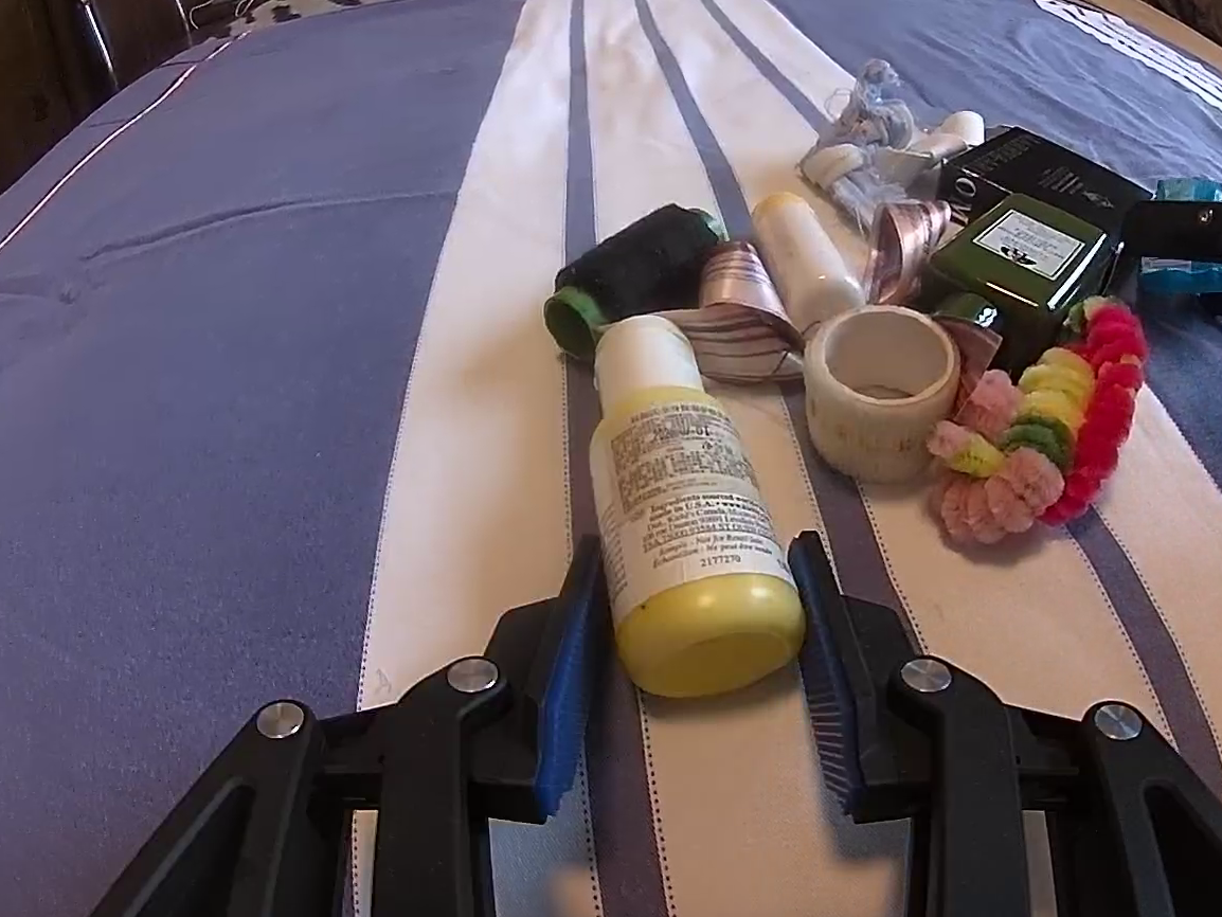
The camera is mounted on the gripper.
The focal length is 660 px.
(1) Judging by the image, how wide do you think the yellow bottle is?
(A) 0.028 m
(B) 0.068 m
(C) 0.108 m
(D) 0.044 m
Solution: (A)
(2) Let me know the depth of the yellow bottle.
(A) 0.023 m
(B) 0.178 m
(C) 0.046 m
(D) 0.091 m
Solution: (D)
